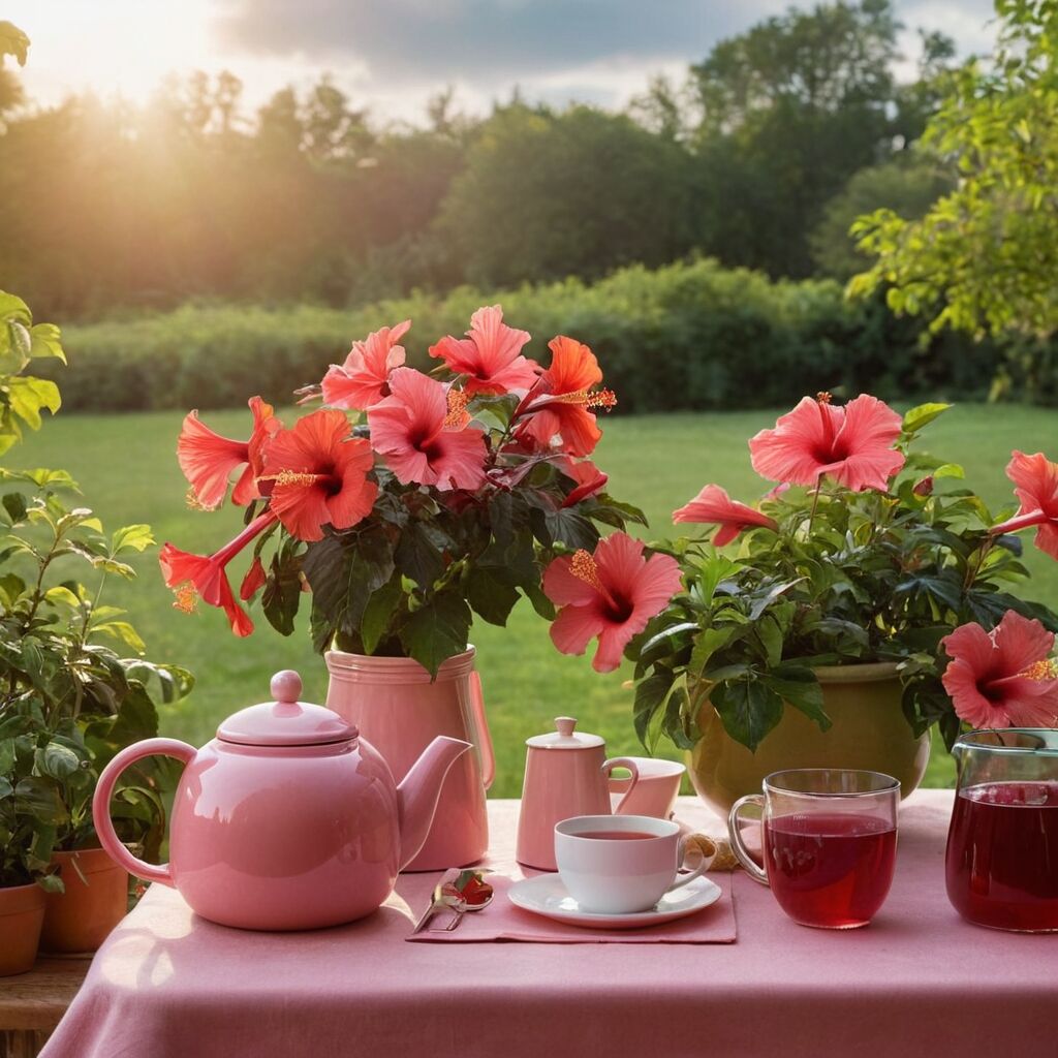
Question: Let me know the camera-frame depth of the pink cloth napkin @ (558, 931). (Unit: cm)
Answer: Approx. 154.6 cm

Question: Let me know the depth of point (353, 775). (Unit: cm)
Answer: Approx. 156.0 cm

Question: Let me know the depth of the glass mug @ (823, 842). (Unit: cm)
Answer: Approx. 151.3 cm

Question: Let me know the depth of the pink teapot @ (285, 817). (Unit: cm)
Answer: Approx. 152.8 cm

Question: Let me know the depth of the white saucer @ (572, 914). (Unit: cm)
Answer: Approx. 154.9 cm

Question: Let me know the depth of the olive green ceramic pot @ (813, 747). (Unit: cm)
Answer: Approx. 173.3 cm

